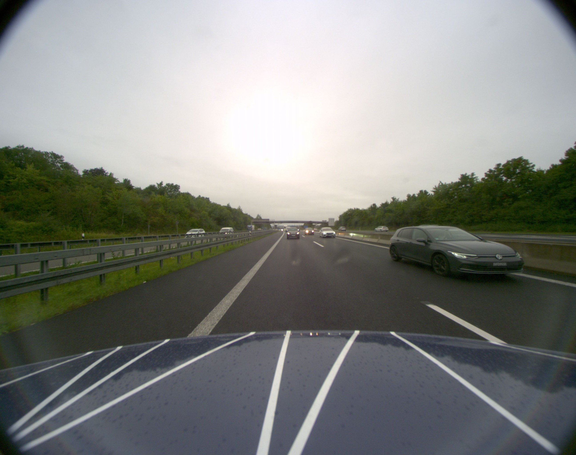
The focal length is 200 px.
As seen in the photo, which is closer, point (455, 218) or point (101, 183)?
point (455, 218)

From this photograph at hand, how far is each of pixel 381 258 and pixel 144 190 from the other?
308ft

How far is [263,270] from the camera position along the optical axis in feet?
26.3

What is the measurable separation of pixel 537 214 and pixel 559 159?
894 cm

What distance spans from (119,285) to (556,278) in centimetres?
1274

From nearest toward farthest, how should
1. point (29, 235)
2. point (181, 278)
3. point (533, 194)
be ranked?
point (181, 278) < point (29, 235) < point (533, 194)

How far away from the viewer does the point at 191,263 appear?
399 inches

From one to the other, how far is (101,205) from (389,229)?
6386 centimetres

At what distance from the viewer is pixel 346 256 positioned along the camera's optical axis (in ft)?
35.4

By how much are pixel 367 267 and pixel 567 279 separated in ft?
16.5

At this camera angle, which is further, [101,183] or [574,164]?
[101,183]

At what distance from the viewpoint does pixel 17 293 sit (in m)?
3.68

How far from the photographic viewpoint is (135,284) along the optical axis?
633 centimetres

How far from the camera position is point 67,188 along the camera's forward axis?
35.5 meters

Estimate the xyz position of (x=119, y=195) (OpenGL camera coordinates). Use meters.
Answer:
(-40.00, 8.07, -47.61)

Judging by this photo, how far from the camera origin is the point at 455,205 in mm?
43371

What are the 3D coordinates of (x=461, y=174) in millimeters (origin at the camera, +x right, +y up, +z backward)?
(37648, 12082, -44230)

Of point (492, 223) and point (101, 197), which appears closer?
point (492, 223)

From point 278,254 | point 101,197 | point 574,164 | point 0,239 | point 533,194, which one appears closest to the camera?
point 278,254

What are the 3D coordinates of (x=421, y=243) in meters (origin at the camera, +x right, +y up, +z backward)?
(4.53, -0.48, -6.93)

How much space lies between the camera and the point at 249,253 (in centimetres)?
1370

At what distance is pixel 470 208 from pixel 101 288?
2143 inches

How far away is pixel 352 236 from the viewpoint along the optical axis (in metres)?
24.2
